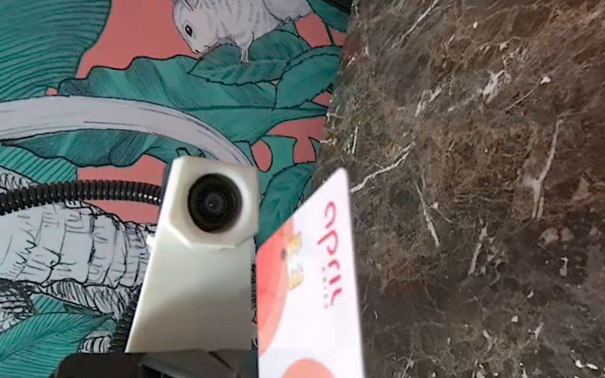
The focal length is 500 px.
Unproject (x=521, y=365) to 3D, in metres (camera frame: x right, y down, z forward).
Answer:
(0.150, 0.113, 0.321)

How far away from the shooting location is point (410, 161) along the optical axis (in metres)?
0.535

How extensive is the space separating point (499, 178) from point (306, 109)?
1.639 feet

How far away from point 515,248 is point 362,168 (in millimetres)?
303

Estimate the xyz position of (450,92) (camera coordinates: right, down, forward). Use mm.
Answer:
(150, -88, 504)

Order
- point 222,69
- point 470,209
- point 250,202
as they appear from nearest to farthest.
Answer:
point 250,202 < point 470,209 < point 222,69

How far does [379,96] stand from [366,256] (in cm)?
20.7

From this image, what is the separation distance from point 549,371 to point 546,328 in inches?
1.02

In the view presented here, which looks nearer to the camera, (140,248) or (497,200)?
(497,200)

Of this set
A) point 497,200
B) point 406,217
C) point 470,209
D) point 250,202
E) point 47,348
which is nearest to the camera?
point 250,202

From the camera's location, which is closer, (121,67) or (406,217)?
(406,217)

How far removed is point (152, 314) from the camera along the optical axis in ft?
0.645

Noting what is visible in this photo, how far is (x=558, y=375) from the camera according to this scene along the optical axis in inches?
11.56

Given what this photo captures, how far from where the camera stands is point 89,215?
0.732 m

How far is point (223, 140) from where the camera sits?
808 mm

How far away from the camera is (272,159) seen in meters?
0.833

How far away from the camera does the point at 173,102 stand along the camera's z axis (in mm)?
787

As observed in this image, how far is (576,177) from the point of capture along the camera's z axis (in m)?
0.327

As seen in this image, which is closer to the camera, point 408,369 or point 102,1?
point 408,369

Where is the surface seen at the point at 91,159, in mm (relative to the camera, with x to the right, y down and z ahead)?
(-288, -34, 742)

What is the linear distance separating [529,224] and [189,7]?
2.066 feet

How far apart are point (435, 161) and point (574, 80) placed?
160 millimetres

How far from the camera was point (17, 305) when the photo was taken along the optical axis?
0.691 metres
